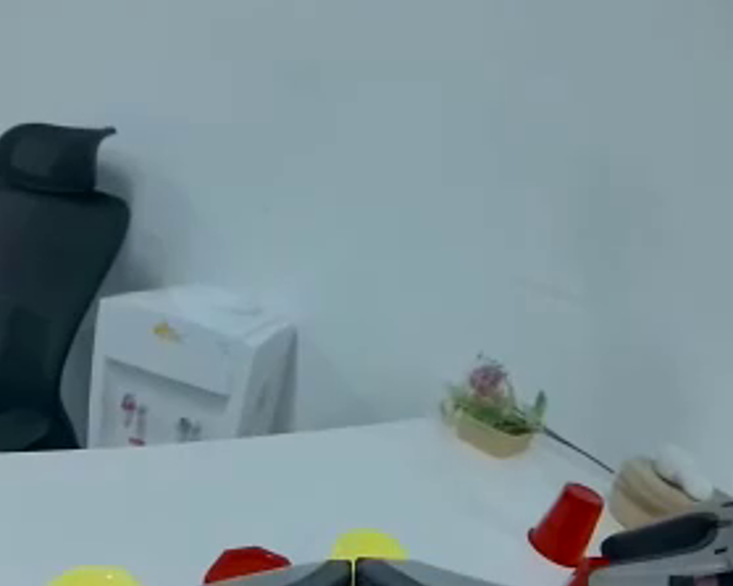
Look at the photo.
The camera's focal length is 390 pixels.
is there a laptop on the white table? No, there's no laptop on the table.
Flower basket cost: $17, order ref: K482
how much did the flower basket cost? $17
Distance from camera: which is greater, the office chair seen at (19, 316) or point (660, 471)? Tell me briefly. I'd go with the office chair seen at (19, 316).
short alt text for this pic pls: White table with colorful items, black chair behind
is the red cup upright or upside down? Upside down
